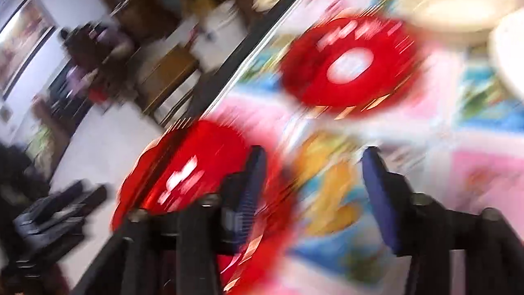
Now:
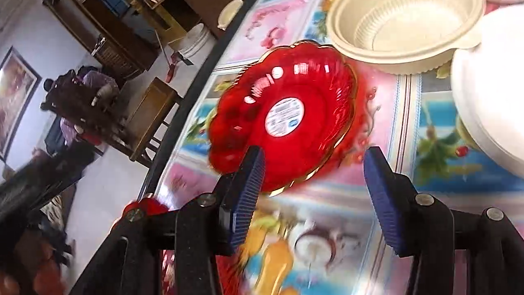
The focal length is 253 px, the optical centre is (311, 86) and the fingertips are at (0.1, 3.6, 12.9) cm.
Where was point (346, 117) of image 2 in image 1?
[405, 69]
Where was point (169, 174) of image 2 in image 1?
[219, 106]
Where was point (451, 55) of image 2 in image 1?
[488, 33]
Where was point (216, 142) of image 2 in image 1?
[285, 77]
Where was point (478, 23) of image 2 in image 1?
[510, 16]
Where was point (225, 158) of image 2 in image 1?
[297, 87]
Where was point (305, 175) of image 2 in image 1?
[368, 107]
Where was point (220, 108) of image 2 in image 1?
[288, 53]
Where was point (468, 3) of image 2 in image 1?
[504, 4]
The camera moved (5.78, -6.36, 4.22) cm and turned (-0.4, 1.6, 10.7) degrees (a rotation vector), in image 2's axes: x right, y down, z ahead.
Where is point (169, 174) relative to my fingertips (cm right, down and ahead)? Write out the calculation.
Match in image 1: (219, 106)
Lens distortion: too large to triangulate
Estimated depth: about 28.8 cm
Right of the camera: about -19.3 cm
Down from the camera: about 11.9 cm
From the fingertips = (right, down, depth) - fingertips = (-19.3, 11.9, 28.8) - (0.1, 3.6, 12.9) = (-19.4, 8.3, 15.9) cm
Between the fingers? no
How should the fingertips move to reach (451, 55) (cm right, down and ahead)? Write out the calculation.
Match in image 1: (488, 33)
Lens distortion: too large to triangulate
Estimated depth: about 16.2 cm
Right of the camera: about 10.1 cm
Down from the camera: about -2.2 cm
From the fingertips = (right, down, depth) - fingertips = (10.1, -2.2, 16.2) - (0.1, 3.6, 12.9) = (10.0, -5.8, 3.3) cm
Between the fingers? no
